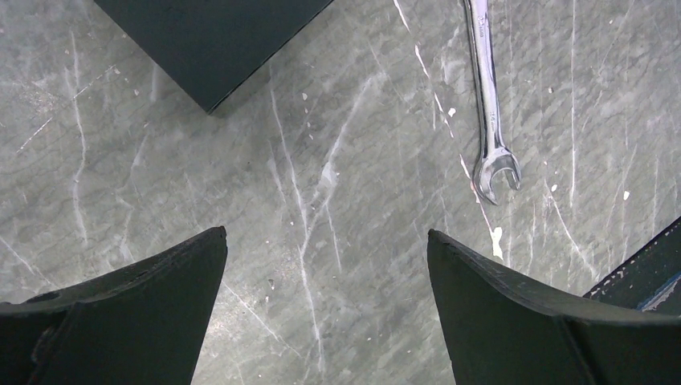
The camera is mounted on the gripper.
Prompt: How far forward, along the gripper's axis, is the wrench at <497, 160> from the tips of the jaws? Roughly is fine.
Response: Approx. 14 centimetres.

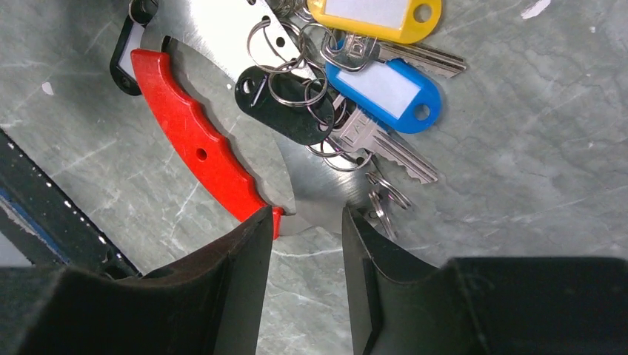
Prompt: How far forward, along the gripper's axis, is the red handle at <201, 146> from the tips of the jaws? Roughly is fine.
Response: Approx. 4 centimetres.

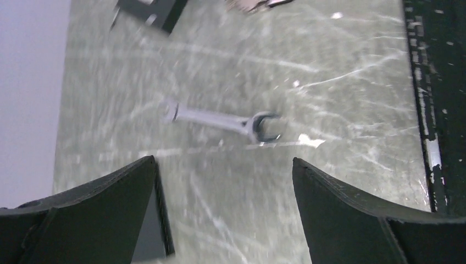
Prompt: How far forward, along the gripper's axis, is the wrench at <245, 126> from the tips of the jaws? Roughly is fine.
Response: Approx. 15 centimetres.

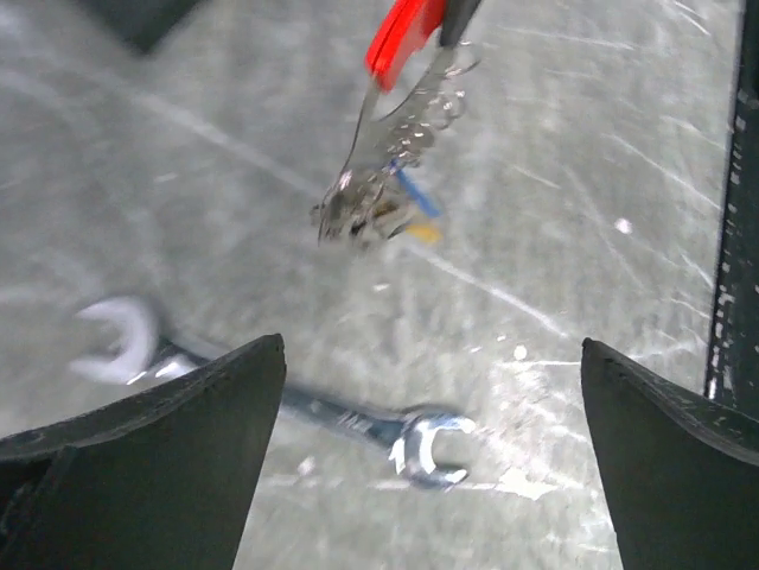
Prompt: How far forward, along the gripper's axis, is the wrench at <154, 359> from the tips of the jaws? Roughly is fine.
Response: Approx. 6 centimetres.

